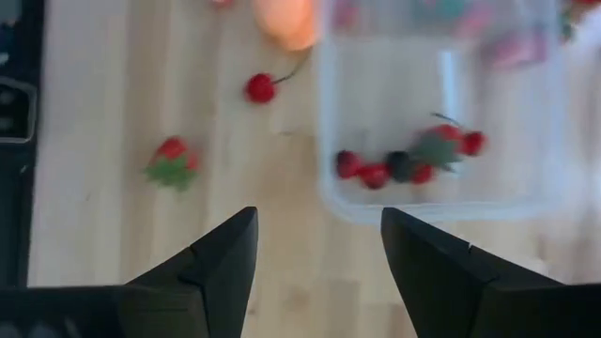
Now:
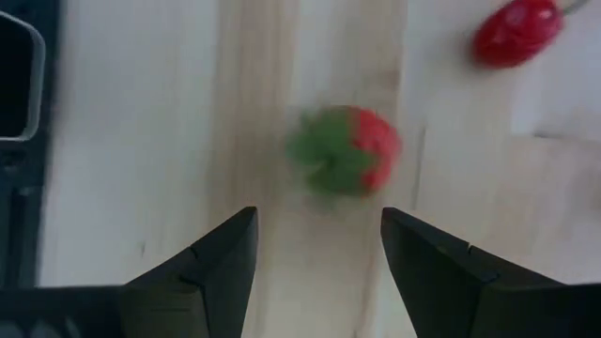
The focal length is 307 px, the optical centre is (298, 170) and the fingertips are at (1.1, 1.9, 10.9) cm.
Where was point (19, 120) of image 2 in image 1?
[24, 130]
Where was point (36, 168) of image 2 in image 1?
[31, 155]
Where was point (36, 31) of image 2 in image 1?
[31, 87]
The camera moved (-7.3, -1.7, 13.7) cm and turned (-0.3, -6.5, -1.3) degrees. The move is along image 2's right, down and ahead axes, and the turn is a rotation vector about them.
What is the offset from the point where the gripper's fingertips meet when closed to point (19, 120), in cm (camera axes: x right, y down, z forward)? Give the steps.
Same point in image 1: (24, 130)
Lens distortion: small
With the camera's turn undone = (24, 130) rotated by (0.3, 6.5, 1.3) degrees = (82, 127)
Parallax in x = 82 - 19 = 63 px
Pixels from centre = 82 - 298 = -216 px
Depth = (focal length · move right - pixels from centre · move ahead) / parallax = (307 · (-7.3) - (-216) · 13.7) / 63 = (-2241.1 - (-2959.2)) / 63 = 718.1 / 63 = 11.4 cm
Right of the camera = (x - centre x) · depth / focal length = (19 - 298) · 11.4 / 307 = -10.4 cm
Down from the camera = (y - centre y) · depth / focal length = (120 - 170) · 11.4 / 307 = -1.9 cm
Offset = (right, down, depth) - fingertips = (-10.4, -1.9, 11.4) - (1.1, 1.9, 10.9) = (-11.5, -3.8, 0.5) cm
If I closed now, would that point be between the fingertips? no
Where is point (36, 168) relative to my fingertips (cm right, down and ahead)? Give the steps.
Same point in image 1: (31, 155)
Lens distortion: small
With the camera's turn undone = (31, 155) rotated by (0.3, 6.5, 1.3) degrees = (87, 150)
Parallax in x = 87 - 36 = 51 px
Pixels from centre = 87 - 298 = -211 px
Depth = (focal length · move right - pixels from centre · move ahead) / parallax = (307 · (-7.3) - (-211) · 13.7) / 51 = (-2241.1 - (-2890.7)) / 51 = 649.6 / 51 = 12.7 cm
Right of the camera ≈ -11.0 cm
Down from the camera ≈ -0.1 cm
Offset = (right, down, depth) - fingertips = (-11.0, -0.1, 12.7) - (1.1, 1.9, 10.9) = (-12.1, -2.0, 1.8) cm
If I closed now, would that point be between the fingertips? no
